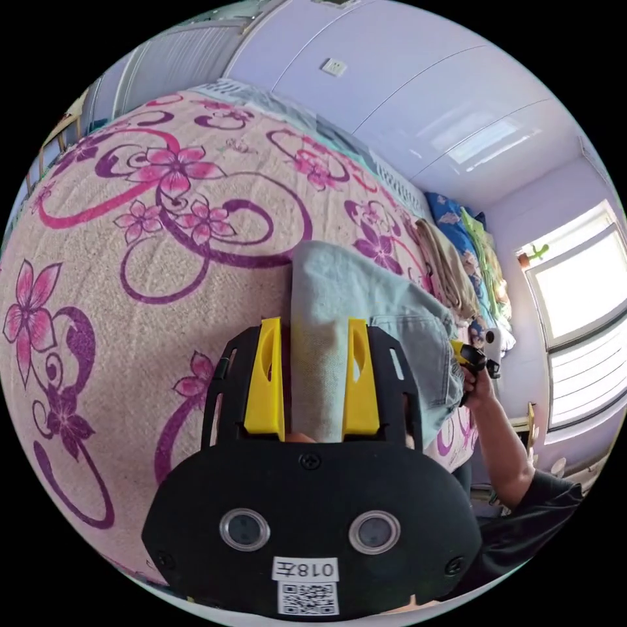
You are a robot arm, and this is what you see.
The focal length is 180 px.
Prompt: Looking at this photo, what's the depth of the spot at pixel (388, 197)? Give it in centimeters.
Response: 58.8 cm.

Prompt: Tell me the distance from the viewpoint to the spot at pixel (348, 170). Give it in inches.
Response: 18.1 in.

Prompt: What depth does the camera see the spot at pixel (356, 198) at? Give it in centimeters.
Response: 40.8 cm.

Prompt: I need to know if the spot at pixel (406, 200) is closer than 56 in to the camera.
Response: Yes.

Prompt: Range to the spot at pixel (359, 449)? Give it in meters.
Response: 0.049 m.

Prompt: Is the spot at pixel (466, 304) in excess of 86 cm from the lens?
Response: No.

